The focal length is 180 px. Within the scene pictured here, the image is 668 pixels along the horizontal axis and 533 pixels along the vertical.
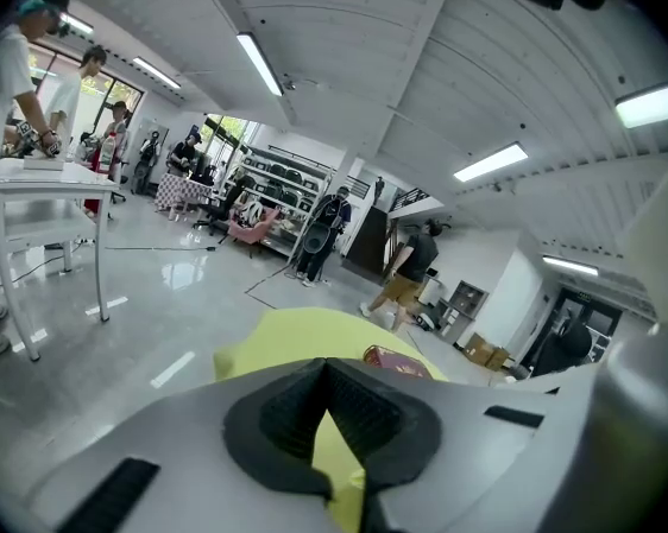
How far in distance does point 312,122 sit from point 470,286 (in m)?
4.799

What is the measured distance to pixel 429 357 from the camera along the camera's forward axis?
2230 mm

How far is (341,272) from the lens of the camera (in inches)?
153.83

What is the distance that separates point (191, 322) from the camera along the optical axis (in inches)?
39.33

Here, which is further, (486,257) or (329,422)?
(486,257)

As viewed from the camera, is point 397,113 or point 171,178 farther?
point 171,178

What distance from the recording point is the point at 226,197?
2.709 meters

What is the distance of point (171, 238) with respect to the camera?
1866mm

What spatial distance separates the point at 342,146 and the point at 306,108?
104.3cm

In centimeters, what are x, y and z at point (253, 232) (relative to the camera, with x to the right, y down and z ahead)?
(-120.4, -52.8, 253.3)

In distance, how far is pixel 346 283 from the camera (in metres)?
3.830

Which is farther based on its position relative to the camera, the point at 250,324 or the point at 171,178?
the point at 171,178

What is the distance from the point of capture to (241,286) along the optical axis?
69.30 inches

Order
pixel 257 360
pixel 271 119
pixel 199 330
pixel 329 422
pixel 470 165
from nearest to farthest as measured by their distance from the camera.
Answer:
pixel 329 422 → pixel 257 360 → pixel 199 330 → pixel 470 165 → pixel 271 119

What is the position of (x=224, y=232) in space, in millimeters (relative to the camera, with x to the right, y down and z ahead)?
(-2113, -683, 3091)

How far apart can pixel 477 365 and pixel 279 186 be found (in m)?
5.156

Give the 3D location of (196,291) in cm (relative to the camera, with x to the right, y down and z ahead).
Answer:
(-119.0, 21.2, 130.8)

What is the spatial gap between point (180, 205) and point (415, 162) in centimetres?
488.5

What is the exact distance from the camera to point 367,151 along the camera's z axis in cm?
329.7

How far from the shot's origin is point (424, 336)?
2989 mm

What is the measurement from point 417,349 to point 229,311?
244.8 cm

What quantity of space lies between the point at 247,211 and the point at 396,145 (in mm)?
2801

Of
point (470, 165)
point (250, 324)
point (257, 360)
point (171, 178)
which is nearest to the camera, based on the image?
point (257, 360)
